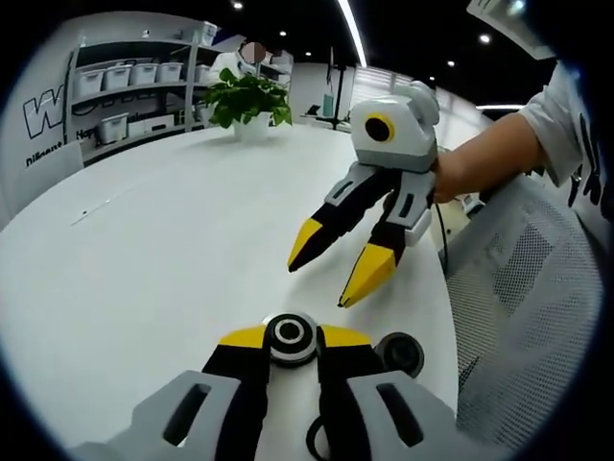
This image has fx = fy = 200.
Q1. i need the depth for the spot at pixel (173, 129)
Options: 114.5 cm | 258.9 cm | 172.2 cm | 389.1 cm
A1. 172.2 cm

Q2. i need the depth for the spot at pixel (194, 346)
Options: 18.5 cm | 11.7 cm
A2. 11.7 cm

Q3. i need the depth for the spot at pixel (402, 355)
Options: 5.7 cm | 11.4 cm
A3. 11.4 cm

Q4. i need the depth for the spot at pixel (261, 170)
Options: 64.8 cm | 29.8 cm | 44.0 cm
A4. 44.0 cm

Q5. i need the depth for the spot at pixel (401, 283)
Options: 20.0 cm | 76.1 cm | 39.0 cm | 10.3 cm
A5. 20.0 cm

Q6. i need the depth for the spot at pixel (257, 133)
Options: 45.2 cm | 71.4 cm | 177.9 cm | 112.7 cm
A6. 71.4 cm

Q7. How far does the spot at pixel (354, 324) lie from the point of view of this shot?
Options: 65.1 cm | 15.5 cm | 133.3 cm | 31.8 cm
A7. 15.5 cm

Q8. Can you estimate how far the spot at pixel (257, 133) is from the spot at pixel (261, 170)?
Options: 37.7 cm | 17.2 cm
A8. 37.7 cm

